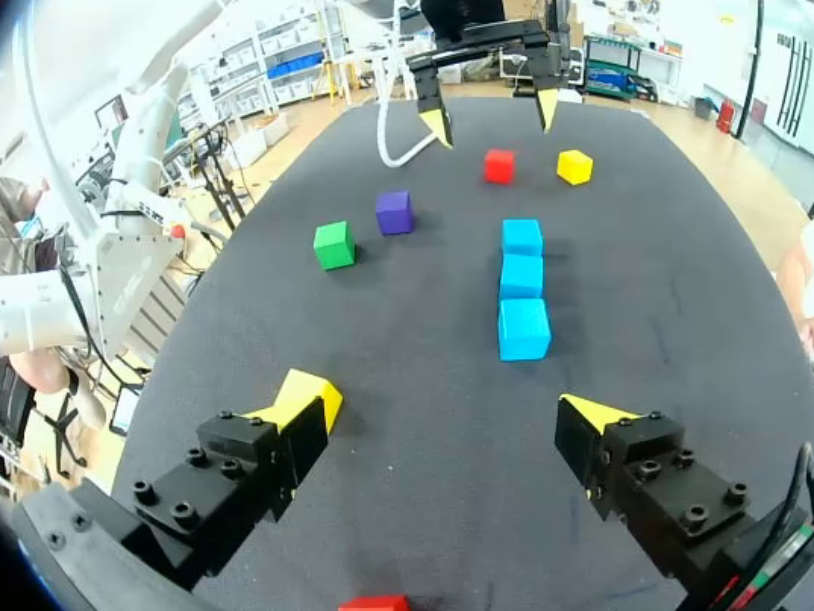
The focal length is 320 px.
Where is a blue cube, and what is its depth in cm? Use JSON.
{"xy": [522, 325], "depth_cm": 19.6}
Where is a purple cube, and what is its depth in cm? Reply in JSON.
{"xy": [393, 206], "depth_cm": 28.9}
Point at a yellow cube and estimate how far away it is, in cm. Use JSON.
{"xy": [575, 166], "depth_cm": 33.6}
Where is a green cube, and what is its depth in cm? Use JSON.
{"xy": [332, 238], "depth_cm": 26.6}
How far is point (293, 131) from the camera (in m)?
2.837
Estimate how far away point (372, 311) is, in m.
0.248
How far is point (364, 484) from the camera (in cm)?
16.1
